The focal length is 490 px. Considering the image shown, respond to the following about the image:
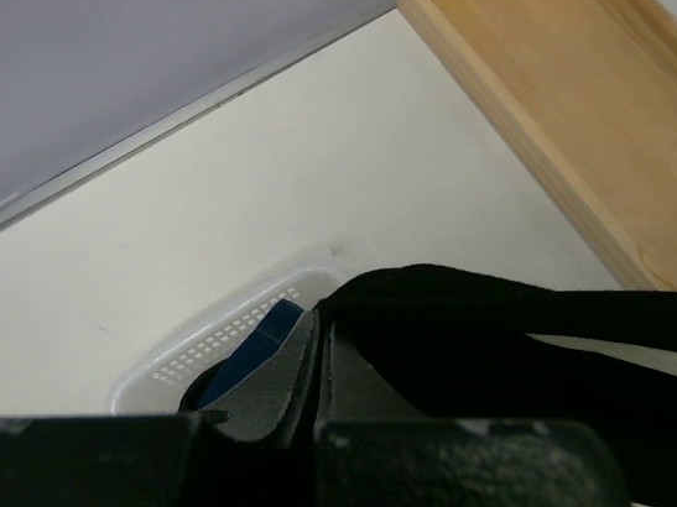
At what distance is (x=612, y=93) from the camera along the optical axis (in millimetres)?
602

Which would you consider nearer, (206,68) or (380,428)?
(380,428)

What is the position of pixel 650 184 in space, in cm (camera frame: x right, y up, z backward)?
(36.6, 8.1, -56.4)

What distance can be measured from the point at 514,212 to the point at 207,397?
39.8 centimetres

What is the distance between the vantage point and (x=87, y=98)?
58.2 centimetres

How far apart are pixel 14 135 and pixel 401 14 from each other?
0.512m

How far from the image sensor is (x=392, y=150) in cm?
61.4

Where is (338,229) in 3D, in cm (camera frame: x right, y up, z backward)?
(0.0, 2.9, -59.1)

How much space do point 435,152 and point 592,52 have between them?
0.803 feet

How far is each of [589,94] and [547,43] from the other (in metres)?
0.089

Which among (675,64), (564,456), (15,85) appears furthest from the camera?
(675,64)

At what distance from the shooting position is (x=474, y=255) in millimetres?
565

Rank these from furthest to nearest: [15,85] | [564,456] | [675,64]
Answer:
[675,64]
[15,85]
[564,456]

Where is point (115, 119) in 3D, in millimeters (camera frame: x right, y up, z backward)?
(-288, 173, -633)

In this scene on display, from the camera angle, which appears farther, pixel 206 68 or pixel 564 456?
pixel 206 68

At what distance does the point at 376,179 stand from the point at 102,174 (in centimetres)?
36.2

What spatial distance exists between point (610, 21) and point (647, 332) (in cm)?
65.9

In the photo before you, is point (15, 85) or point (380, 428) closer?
point (380, 428)

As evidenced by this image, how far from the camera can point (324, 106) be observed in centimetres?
64.2

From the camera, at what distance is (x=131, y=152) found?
2.146 ft

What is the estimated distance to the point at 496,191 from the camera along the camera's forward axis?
0.586 meters

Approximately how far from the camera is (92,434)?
3.3cm

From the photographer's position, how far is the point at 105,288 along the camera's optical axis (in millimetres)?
597
